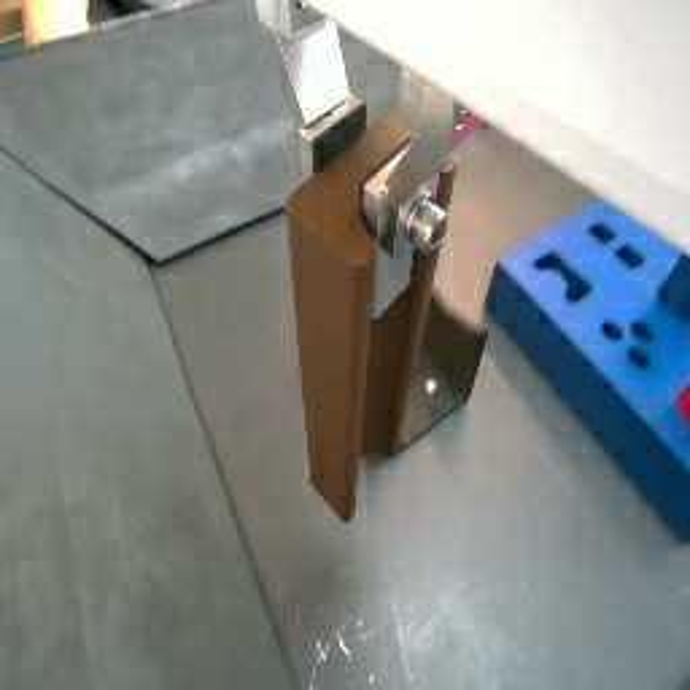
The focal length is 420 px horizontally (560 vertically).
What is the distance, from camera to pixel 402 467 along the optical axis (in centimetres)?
36.2

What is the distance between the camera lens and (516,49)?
6.8cm

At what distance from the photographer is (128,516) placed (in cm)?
27.2

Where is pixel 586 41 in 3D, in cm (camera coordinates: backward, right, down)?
(-6.2, 3.7, -3.4)

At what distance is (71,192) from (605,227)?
58.1cm

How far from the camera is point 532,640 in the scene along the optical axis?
29.4 cm

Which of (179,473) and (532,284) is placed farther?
(532,284)

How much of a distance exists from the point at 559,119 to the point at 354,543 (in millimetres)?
302

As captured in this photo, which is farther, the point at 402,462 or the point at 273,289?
the point at 273,289

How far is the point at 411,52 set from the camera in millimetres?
82

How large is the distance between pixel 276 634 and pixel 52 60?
50.2 centimetres

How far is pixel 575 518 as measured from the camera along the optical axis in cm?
33.7

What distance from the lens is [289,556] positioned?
12.84 inches

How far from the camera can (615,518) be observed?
33.6cm

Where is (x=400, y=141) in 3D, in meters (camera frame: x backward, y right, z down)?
(-0.133, 0.020, -0.048)

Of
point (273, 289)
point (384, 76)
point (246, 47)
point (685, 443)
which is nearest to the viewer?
point (685, 443)

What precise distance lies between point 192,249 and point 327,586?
337 mm

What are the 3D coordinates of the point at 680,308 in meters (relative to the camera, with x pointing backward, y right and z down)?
(-0.371, 0.306, -0.024)

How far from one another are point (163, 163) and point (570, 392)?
47.4 centimetres

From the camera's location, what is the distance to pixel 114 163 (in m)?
0.48

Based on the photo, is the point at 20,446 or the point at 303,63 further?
the point at 20,446

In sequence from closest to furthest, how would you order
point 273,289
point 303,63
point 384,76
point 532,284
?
point 303,63 → point 532,284 → point 273,289 → point 384,76

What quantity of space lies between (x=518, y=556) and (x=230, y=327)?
31.3 cm
